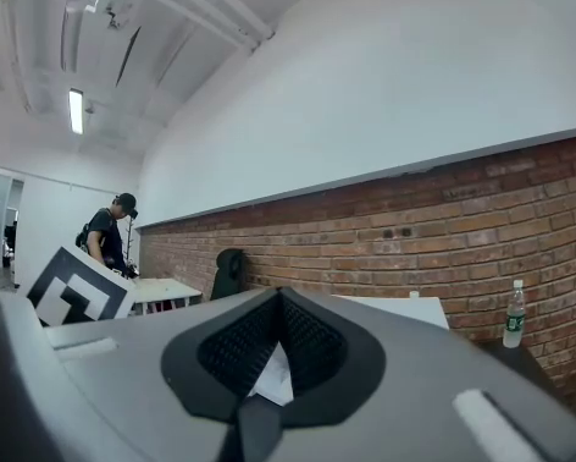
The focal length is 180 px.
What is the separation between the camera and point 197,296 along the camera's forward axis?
162.4 centimetres

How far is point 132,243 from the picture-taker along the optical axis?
10.939 ft

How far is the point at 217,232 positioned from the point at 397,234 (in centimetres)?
126.4

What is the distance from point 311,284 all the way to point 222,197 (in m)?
0.788

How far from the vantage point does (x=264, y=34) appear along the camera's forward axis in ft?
3.215

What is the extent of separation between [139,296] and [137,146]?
3651 millimetres

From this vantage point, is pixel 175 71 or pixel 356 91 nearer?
pixel 356 91

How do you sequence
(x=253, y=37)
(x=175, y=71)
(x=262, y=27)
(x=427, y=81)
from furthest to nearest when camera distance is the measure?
1. (x=175, y=71)
2. (x=253, y=37)
3. (x=262, y=27)
4. (x=427, y=81)

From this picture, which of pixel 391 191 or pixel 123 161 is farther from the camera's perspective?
pixel 123 161

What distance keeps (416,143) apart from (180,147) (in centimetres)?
231.5

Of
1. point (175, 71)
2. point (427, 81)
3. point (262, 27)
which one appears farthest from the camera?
point (175, 71)

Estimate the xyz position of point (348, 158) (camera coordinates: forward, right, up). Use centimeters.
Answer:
(67.5, 24.4, 28.3)

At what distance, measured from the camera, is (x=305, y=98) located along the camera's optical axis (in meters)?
0.794

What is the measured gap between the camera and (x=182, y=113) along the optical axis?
6.602ft

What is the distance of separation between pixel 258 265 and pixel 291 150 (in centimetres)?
71.6

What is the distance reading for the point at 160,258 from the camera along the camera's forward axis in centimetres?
240.1

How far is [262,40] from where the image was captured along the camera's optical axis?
105.2 centimetres

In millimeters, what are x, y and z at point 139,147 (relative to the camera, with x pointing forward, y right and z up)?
(3133, -3332, 1746)

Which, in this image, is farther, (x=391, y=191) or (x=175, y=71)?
(x=175, y=71)

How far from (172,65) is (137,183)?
10.407ft

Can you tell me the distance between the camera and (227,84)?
1.301 m

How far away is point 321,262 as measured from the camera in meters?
0.897

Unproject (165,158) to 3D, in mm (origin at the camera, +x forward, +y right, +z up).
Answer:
(2213, -1784, 997)
